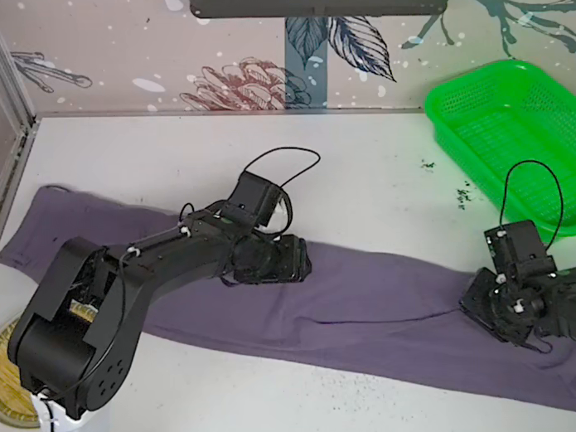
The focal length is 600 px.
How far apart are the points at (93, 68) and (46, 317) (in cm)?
79.3
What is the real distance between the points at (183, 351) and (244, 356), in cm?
9.3
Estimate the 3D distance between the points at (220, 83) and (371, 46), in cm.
31.9
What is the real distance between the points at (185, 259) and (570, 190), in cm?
79.3
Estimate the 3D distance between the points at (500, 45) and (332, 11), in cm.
43.0
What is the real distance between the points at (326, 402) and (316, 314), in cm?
12.8
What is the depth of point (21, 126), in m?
1.299
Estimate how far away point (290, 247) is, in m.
0.885
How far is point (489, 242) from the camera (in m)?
0.782
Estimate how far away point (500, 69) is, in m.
1.194
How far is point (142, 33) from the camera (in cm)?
116.1
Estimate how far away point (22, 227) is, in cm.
104.2
